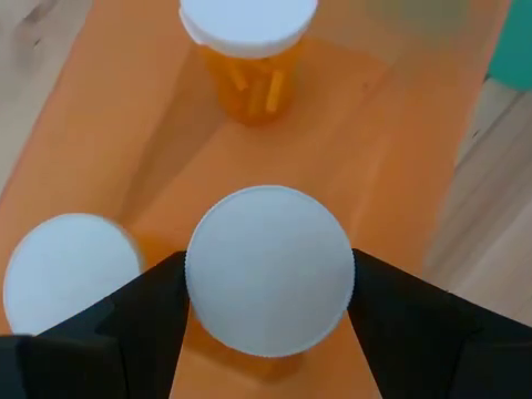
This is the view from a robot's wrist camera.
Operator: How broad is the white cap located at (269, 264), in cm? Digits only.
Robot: 4.4
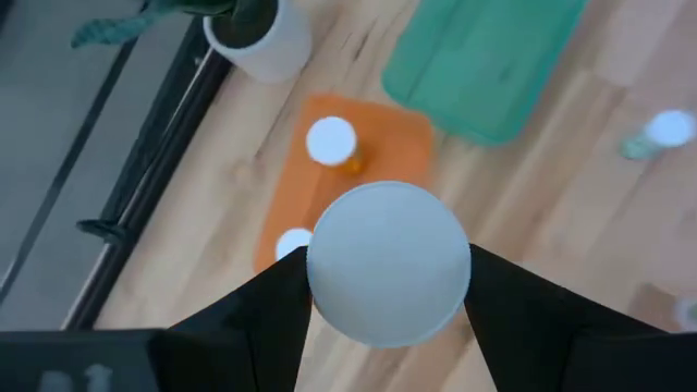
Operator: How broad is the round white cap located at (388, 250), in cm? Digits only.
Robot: 4.3
